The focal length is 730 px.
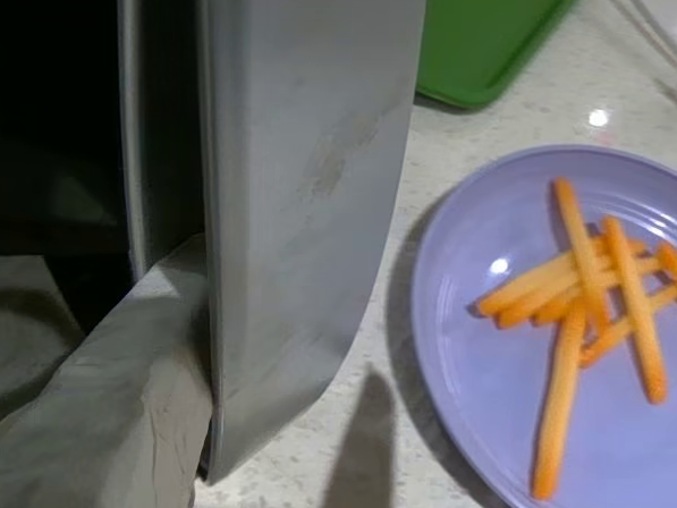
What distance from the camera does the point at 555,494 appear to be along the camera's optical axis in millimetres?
274

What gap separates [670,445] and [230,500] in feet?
0.60

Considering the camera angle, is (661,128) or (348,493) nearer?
(348,493)

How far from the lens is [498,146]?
36.8 cm

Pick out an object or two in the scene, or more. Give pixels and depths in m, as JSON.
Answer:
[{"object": "lilac plate", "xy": [607, 363], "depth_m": 0.307}]

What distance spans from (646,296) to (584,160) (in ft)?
0.23

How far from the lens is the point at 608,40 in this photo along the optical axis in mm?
424

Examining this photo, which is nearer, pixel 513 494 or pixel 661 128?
pixel 513 494

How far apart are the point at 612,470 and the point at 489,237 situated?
0.11m

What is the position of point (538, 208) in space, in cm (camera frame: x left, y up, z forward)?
(-9.4, 2.2, 33.9)

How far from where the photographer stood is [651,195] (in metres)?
0.35

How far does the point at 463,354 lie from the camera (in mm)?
298

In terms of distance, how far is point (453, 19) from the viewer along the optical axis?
1.330 ft

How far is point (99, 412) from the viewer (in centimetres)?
8.6

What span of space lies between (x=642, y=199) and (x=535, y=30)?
12.3cm

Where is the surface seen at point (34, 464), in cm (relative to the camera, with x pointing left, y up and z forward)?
(3.1, -2.2, 7.9)

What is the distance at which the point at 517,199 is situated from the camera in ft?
1.11
